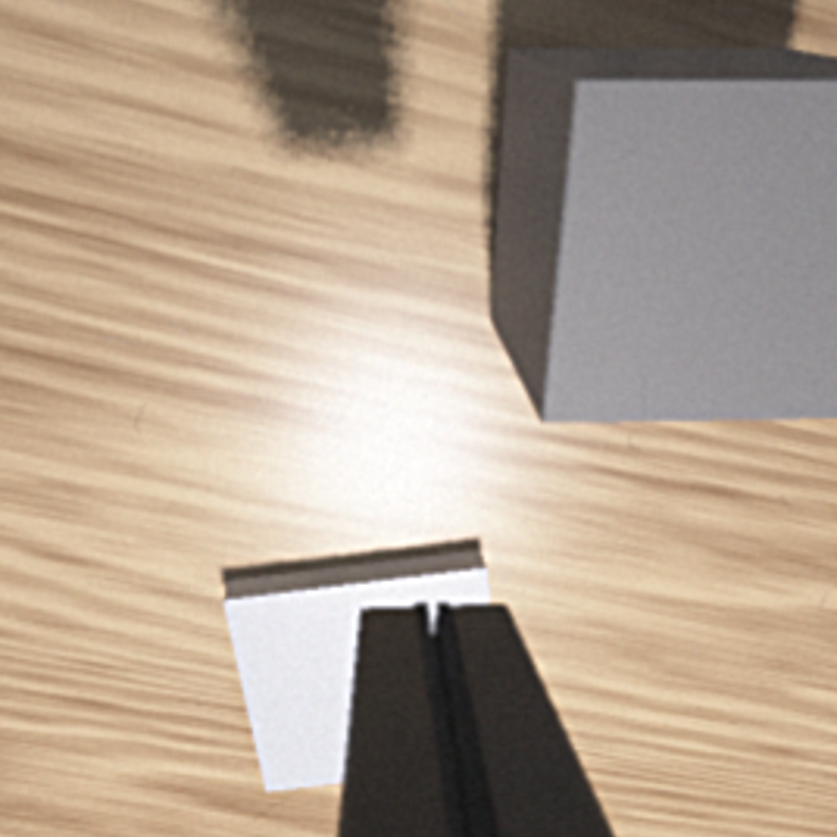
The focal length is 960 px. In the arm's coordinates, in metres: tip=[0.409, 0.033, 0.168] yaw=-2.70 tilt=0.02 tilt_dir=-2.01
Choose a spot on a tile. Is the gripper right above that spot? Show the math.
Tile: pixel (316, 651)
Going straight down, the gripper lands at: (386, 378)
Offset right in the image ≈ -0.017 m
Offset up in the image ≈ -0.061 m
Image right, in the arm's axes = (cos(yaw), sin(yaw)) = (cos(-2.70), sin(-2.70)) = (-0.904, -0.427)
Image up, in the arm's axes = (-sin(yaw), cos(yaw)) = (0.427, -0.904)
Move = offset right * image right + offset up * image up = -0.017 * (-0.904, -0.427) + (-0.061) * (0.427, -0.904) = (-0.011, 0.062) m
Goal = tip + move = (0.409, 0.033) + (-0.011, 0.062) = (0.398, 0.095) m
Distance to move = sqrt((-0.011)^2 + 0.062^2) = 0.063 m
Lined up (within 0.02 m)? 0.063 >= 0.02, so no
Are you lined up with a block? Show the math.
Block: pixel (701, 229)
Going straight down, the gripper lands at: (386, 378)
Offset right in the image ≈ 0.040 m
Offset up in the image ≈ 0.040 m
Image right, in the arm's axes = (cos(yaw), sin(yaw)) = (cos(-2.70), sin(-2.70)) = (-0.904, -0.427)
Image up, in the arm's axes = (-sin(yaw), cos(yaw)) = (0.427, -0.904)
Move = offset right * image right + offset up * image up = 0.040 * (-0.904, -0.427) + 0.040 * (0.427, -0.904) = (-0.019, -0.053) m
Goal = tip + move = (0.409, 0.033) + (-0.019, -0.053) = (0.390, -0.020) m
Distance to move = sqrt((-0.019)^2 + (-0.053)^2) = 0.056 m
Lined up (within 0.02 m)? 0.056 >= 0.02, so no
